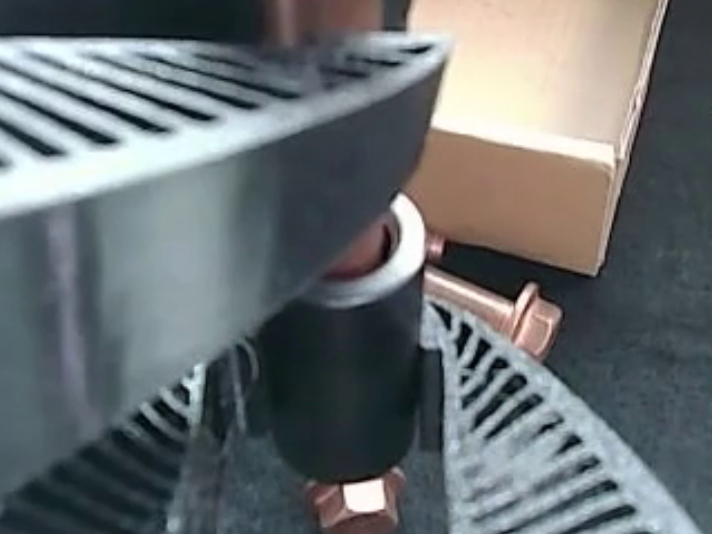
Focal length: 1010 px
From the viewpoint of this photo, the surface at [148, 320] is 0.065 m away.
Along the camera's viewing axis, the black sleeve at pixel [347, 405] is 0.123 m out.
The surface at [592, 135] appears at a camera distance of 0.276 m.
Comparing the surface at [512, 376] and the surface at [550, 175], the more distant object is the surface at [550, 175].
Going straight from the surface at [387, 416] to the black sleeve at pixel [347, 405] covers 0.007 m.
